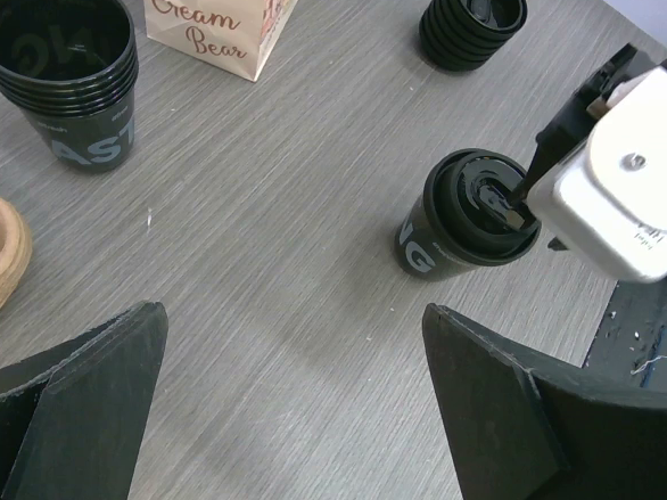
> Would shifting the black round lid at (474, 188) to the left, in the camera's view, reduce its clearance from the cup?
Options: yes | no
yes
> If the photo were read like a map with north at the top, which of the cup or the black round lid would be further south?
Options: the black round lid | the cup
the black round lid
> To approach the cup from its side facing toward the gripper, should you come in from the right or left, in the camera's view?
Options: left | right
right
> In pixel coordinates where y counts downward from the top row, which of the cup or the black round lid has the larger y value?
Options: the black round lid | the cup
the black round lid
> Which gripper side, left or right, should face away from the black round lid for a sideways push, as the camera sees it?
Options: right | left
left
